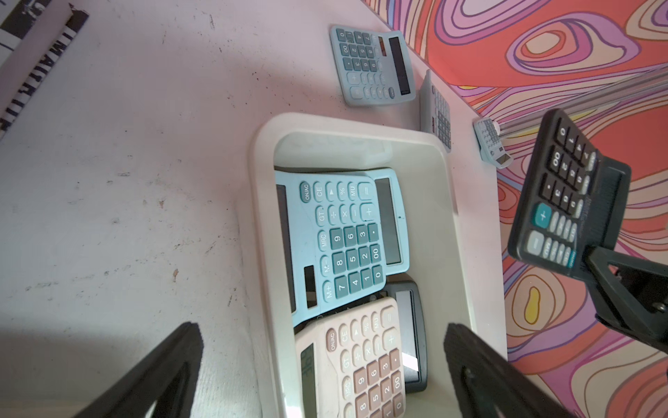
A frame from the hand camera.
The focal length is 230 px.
the cream calculator at <349, 346> above/below tool axis (wrist cam)	12 cm down.
the black calculator at <569, 215> sideways correction	22 cm right.
the cream calculator at <349, 346> left or right of hand	Right.
TCP to the black calculator at <569, 215> along tool axis	13 cm.
end effector to the cream calculator at <349, 346> axial	8 cm.
